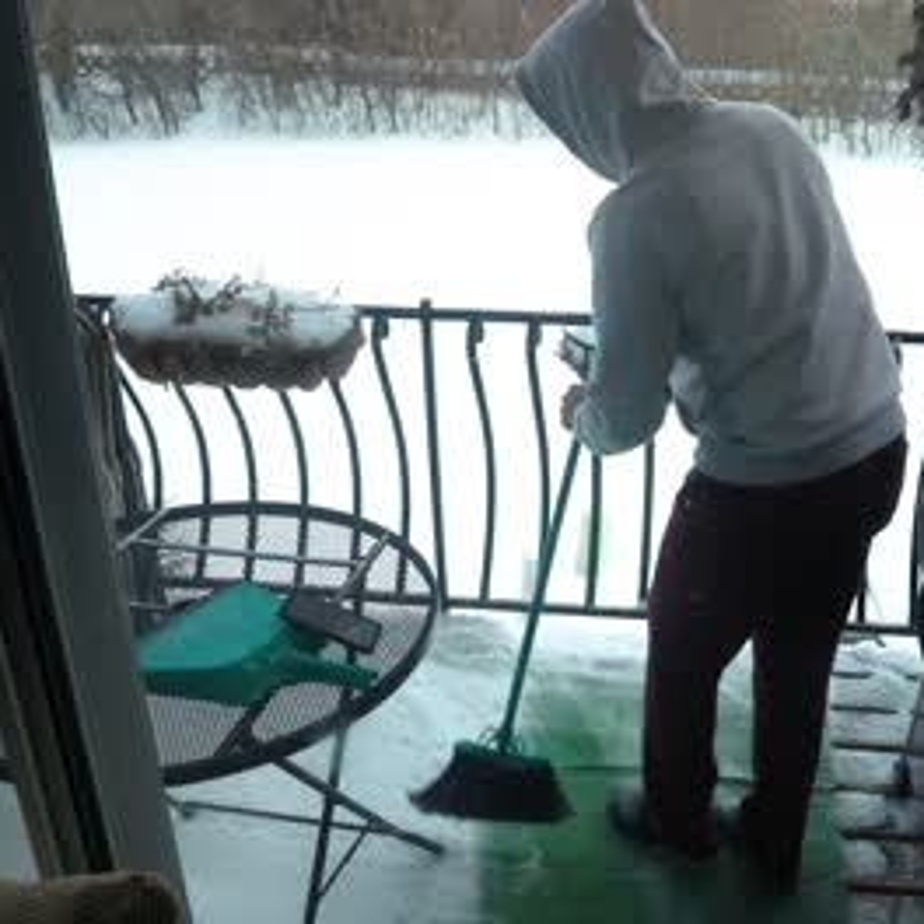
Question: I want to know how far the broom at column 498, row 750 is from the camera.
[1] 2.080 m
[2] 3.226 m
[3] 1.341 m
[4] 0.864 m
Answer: [2] 3.226 m

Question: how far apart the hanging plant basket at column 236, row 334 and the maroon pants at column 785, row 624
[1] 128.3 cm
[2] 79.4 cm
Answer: [1] 128.3 cm

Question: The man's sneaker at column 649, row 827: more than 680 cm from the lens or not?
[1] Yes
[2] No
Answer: [2] No

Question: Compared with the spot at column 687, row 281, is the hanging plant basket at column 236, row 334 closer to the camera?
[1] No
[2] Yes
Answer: [1] No

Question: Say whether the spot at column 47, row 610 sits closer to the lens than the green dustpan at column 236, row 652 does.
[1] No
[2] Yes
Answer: [2] Yes

